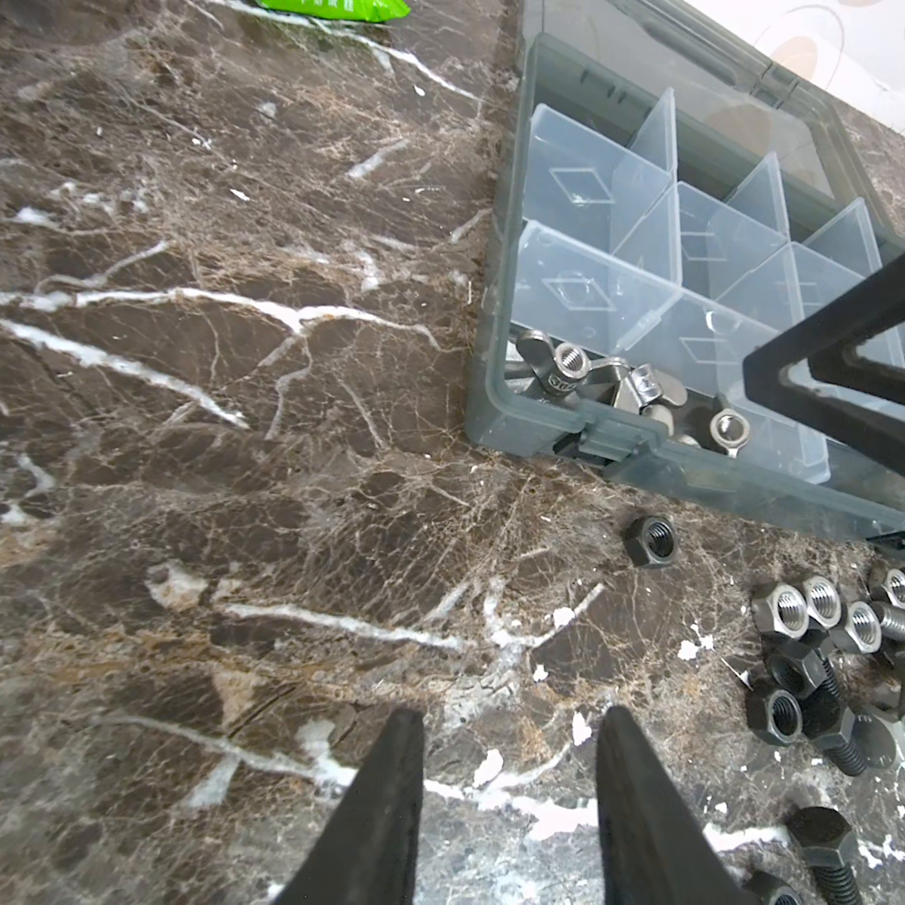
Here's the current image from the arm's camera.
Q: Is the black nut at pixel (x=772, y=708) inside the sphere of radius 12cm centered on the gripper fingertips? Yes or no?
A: No.
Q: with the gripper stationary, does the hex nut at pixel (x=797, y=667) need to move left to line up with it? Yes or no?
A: Yes.
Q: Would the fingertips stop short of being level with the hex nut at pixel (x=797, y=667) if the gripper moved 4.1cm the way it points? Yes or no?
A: Yes.
